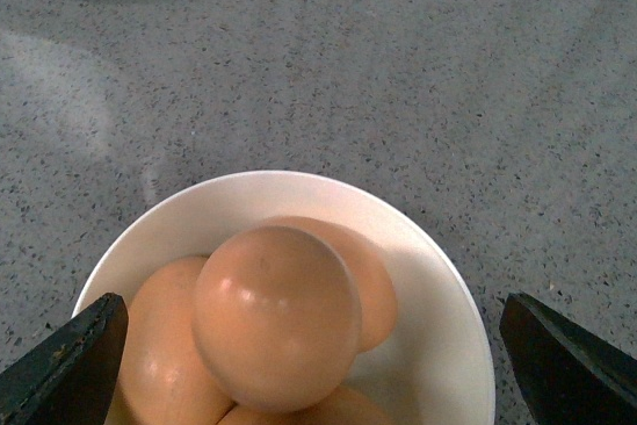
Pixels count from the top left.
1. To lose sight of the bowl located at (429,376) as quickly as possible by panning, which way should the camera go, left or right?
left
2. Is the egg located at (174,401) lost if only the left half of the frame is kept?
no
